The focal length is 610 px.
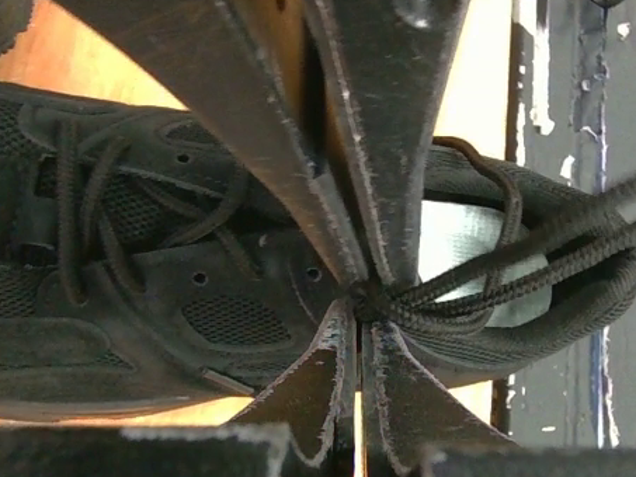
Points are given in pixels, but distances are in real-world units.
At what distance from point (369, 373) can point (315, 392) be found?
0.012 metres

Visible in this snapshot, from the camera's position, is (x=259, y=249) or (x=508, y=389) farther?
(x=508, y=389)

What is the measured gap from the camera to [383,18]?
71 mm

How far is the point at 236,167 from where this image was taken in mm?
159

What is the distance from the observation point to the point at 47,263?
159 mm

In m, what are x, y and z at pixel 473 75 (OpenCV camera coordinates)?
(0.083, -0.087, 0.318)

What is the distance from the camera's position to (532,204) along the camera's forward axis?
0.652 feet

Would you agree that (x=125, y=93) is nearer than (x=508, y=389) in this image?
Yes

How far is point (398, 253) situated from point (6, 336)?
110mm

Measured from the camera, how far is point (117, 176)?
0.162 meters

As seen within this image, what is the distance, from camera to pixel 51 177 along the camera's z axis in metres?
0.162

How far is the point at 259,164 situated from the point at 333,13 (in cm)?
3.3

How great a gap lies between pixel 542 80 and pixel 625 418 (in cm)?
19.9

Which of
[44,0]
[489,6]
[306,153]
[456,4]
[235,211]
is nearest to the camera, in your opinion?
[456,4]

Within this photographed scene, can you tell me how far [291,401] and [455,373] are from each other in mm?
117

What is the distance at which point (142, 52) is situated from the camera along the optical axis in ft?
0.254

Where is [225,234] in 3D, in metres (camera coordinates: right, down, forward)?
(-0.023, -0.001, 0.157)

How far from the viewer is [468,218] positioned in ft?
0.680

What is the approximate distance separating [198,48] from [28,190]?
0.338 ft

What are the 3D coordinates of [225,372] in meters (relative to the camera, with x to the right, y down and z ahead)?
(-0.027, 0.039, 0.181)

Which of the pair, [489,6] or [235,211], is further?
[489,6]

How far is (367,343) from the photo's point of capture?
0.374 ft

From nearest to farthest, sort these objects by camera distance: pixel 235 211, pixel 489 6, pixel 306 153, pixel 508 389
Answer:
pixel 306 153
pixel 235 211
pixel 508 389
pixel 489 6
